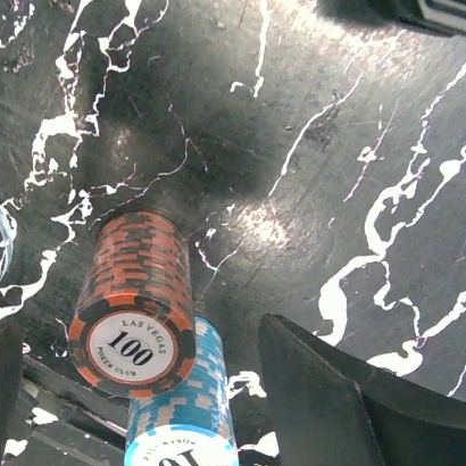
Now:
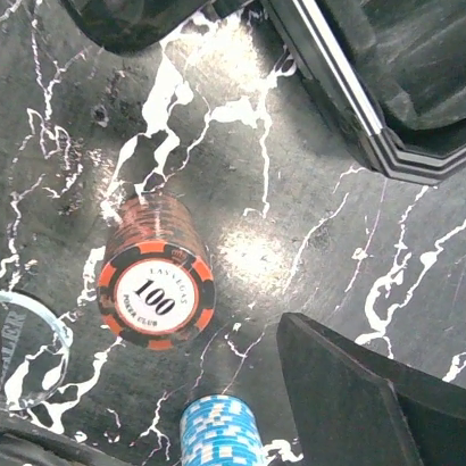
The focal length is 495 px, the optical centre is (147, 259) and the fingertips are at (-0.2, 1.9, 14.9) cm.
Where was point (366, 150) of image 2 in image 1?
out of view
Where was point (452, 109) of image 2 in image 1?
out of view
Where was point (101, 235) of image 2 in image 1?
[55, 103]
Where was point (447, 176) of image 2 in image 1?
out of view
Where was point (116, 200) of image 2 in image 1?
[75, 58]
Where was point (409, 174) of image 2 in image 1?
[452, 15]
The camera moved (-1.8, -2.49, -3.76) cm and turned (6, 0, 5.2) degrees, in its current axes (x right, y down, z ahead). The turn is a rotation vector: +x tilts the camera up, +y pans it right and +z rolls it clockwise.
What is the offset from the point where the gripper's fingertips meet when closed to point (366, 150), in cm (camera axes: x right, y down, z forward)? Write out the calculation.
Same point in image 1: out of view, so can't triangulate
Depth by eye ≈ 17.0 cm
Right of the camera = (x - centre x) * depth / focal length = (366 - 147) * 17.0 / 495 = 7.5 cm
Down from the camera = (y - centre y) * depth / focal length = (150 - 259) * 17.0 / 495 = -3.7 cm
Offset = (right, down, depth) - fingertips = (7.5, -3.7, 17.0) - (-0.2, 1.9, 14.9) = (7.7, -5.6, 2.1) cm
If I closed now, would that point be between the fingertips? no
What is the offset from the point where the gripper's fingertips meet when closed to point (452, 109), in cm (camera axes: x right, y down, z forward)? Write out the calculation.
Same point in image 1: out of view, so can't triangulate
Depth by eye ≈ 16.7 cm
Right of the camera ≈ 10.5 cm
Down from the camera ≈ -5.1 cm
Offset = (right, down, depth) - fingertips = (10.5, -5.1, 16.7) - (-0.2, 1.9, 14.9) = (10.7, -7.0, 1.8) cm
If I closed now, would that point be between the fingertips? no
